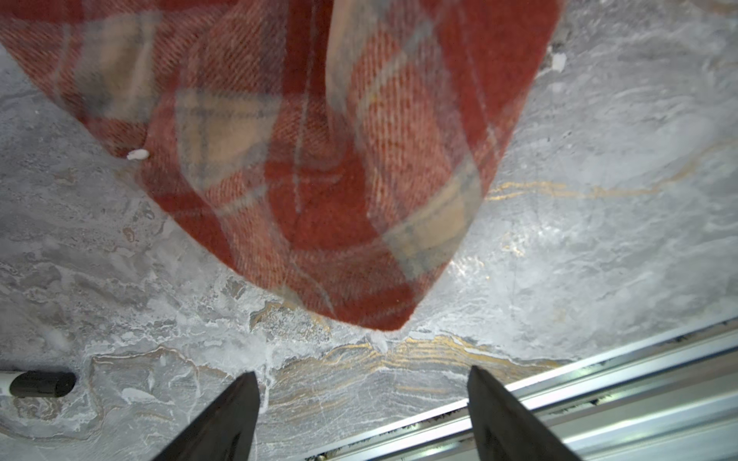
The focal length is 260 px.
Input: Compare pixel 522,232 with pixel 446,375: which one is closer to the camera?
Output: Pixel 522,232 is nearer.
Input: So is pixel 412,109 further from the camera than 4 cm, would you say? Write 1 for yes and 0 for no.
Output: 1
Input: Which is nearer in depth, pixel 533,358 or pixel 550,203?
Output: Pixel 550,203 sits closer.
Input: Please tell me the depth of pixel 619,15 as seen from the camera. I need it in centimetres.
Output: The camera is 10.5 cm from pixel 619,15.
